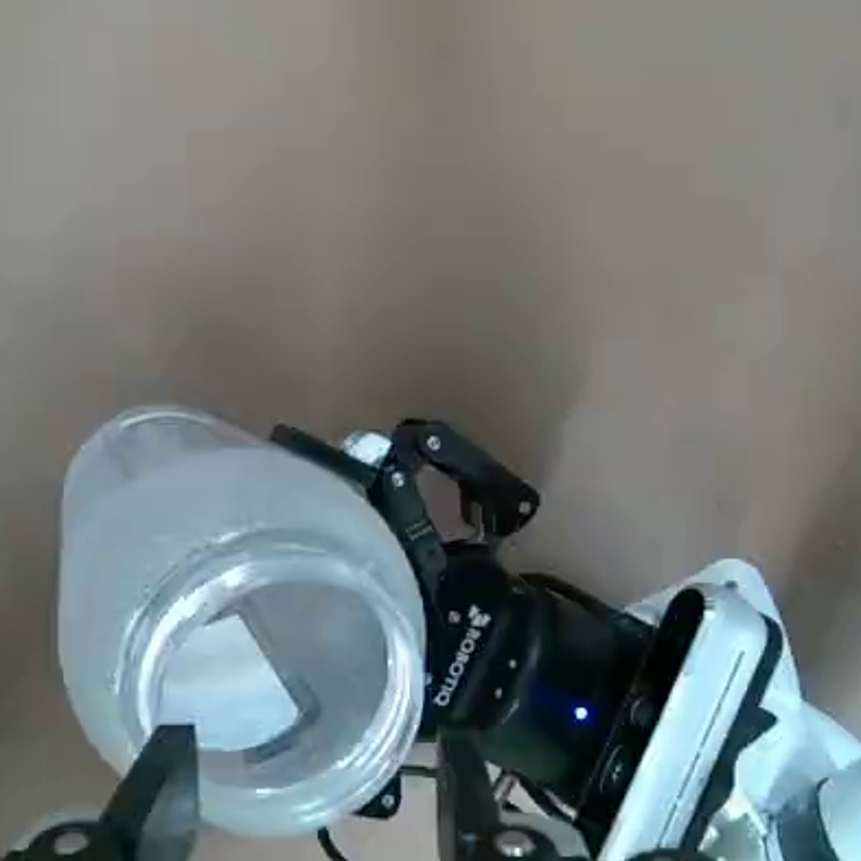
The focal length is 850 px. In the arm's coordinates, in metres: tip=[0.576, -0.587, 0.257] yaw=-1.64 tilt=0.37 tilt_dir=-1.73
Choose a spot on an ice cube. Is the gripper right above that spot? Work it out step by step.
Ice cube: pixel (235, 684)
Where the gripper would land: (276, 701)
Gap right in the image ~ -0.008 m
Gap up in the image ~ 0.004 m
Image right, in the arm's axes = (cos(yaw), sin(yaw)) = (cos(-1.64), sin(-1.64)) = (-0.069, -0.998)
Image up, in the arm's axes = (-sin(yaw), cos(yaw)) = (0.998, -0.069)
Move = gap right * image right + gap up * image up = -0.008 * (-0.069, -0.998) + 0.004 * (0.998, -0.069) = (0.005, 0.008) m
Goal = tip + move = (0.576, -0.587) + (0.005, 0.008) = (0.581, -0.579) m
Distance to move = sqrt(0.005**2 + 0.008**2) = 0.009 m
Lined up (within 0.02 m)? 0.009 < 0.02, so yes
